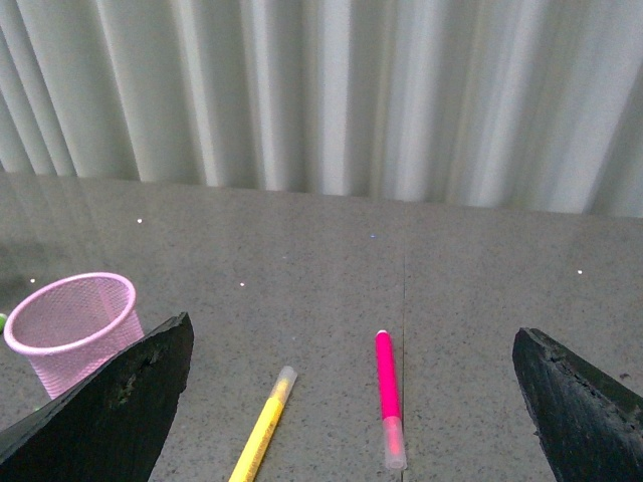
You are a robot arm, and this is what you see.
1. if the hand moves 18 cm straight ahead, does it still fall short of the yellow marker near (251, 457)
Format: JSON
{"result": false}
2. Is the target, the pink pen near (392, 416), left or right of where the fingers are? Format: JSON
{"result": "right"}
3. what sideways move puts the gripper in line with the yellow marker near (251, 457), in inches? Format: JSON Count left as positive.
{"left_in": 2.3}
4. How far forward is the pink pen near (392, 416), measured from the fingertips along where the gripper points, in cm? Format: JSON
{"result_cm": 13.6}
